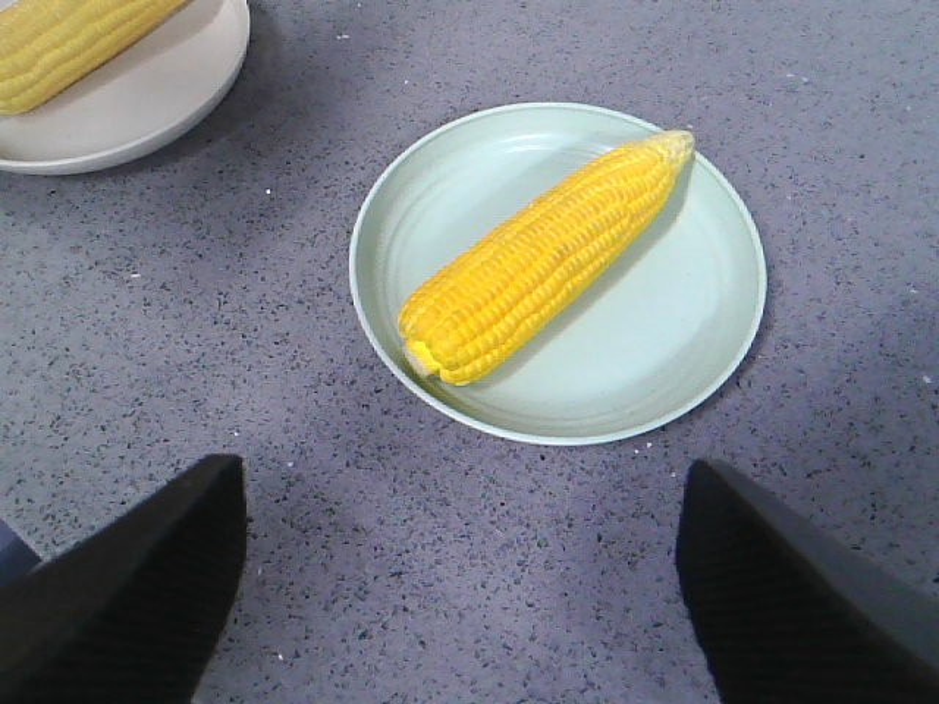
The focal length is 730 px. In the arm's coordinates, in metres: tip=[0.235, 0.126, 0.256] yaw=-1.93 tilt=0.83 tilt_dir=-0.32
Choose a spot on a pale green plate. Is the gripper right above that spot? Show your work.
Pale green plate: at (677, 352)
Spot straight below the gripper: (477, 608)
Offset right in the picture ≈ 0.086 m
Offset up in the picture ≈ 0.105 m
Picture right, in the arm's axes = (cos(yaw), sin(yaw)) = (cos(-1.93), sin(-1.93)) = (-0.352, -0.936)
Picture up, in the arm's axes = (-sin(yaw), cos(yaw)) = (0.936, -0.352)
Move = offset right · picture right + offset up · picture up = 0.086 · (-0.352, -0.936) + 0.105 · (0.936, -0.352) = (0.068, -0.117) m
New position = tip + move = (0.235, 0.126) + (0.068, -0.117) = (0.303, 0.009) m
Length of the move = √(0.068² + (-0.117)²) = 0.135 m
Lined up (within 0.02 m)? 0.135 ≥ 0.02, so no
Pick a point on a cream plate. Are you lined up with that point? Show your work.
Cream plate: at (145, 110)
Spot straight below the gripper: (477, 608)
Offset right in the picture ≈ -0.181 m
Offset up in the picture ≈ 0.252 m
Picture right, in the arm's axes = (cos(yaw), sin(yaw)) = (cos(-1.93), sin(-1.93)) = (-0.352, -0.936)
Picture up, in the arm's axes = (-sin(yaw), cos(yaw)) = (0.936, -0.352)
Move = offset right · picture right + offset up · picture up = -0.181 · (-0.352, -0.936) + 0.252 · (0.936, -0.352) = (0.300, 0.081) m
New position = tip + move = (0.235, 0.126) + (0.300, 0.081) = (0.535, 0.207) m
Length of the move = √(0.300² + 0.081²) = 0.311 m
Lined up (within 0.02 m)? 0.311 ≥ 0.02, so no
